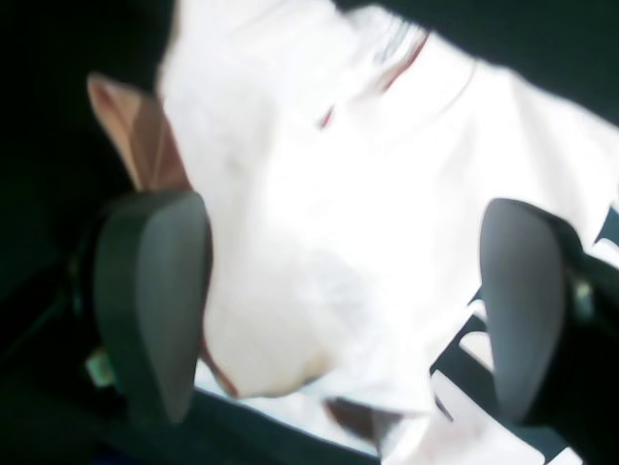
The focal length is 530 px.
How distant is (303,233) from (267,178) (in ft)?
0.097

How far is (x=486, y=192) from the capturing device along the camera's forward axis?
0.818 ft

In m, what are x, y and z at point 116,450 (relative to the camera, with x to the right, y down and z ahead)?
(-0.091, 0.104, 0.249)

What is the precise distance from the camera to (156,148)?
235 mm

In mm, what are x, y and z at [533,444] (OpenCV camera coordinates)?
(117, 110, 262)

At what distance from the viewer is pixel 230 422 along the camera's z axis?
0.814ft

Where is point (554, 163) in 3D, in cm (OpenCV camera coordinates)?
(11.8, -3.3, 25.2)

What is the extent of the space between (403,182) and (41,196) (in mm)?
158

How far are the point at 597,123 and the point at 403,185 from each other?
0.101 m

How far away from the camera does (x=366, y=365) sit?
0.250m

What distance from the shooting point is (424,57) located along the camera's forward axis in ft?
0.799

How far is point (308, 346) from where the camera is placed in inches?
9.75

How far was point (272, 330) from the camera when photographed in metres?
0.246

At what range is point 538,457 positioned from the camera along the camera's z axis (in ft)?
0.862

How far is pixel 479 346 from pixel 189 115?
0.173 metres

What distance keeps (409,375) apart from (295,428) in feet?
0.202

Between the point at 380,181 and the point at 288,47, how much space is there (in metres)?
0.070

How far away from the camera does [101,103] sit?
233 millimetres
